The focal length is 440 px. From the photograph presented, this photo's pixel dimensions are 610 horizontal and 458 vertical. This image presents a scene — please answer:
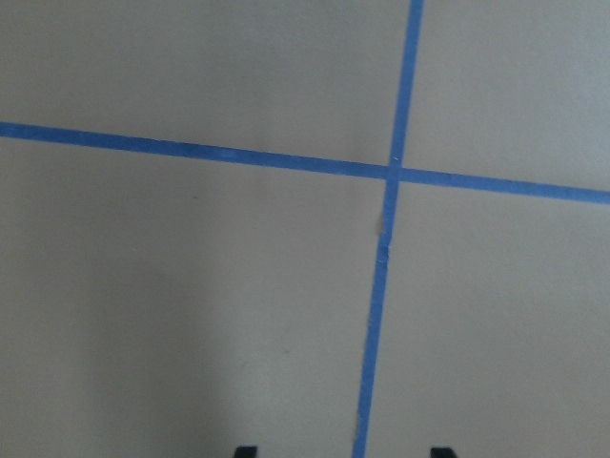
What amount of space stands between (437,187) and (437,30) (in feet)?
0.37

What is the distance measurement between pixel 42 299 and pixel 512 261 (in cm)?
34.5

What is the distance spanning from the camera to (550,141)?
1.096 feet

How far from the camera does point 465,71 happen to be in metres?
0.32

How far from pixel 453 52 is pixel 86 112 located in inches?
10.40

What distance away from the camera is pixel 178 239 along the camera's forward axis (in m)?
0.31

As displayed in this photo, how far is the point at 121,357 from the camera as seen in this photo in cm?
31.6

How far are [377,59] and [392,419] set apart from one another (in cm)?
26.9

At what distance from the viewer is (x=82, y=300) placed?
31.1 cm

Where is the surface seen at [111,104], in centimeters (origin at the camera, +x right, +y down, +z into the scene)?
(-13.5, -8.5, 30.4)

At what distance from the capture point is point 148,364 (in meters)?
0.32

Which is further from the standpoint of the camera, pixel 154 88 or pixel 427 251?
pixel 427 251

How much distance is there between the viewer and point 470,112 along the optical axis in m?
0.33

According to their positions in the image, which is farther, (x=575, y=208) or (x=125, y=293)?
(x=575, y=208)

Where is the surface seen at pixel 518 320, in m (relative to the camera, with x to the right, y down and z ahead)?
(0.165, 0.072, 0.341)

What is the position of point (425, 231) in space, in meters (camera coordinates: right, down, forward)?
(0.089, 0.003, 0.330)

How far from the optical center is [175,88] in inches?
12.08

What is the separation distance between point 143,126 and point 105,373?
178 mm

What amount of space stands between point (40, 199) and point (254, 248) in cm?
15.1

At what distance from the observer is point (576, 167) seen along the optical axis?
1.106 ft

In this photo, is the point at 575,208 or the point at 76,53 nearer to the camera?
the point at 76,53
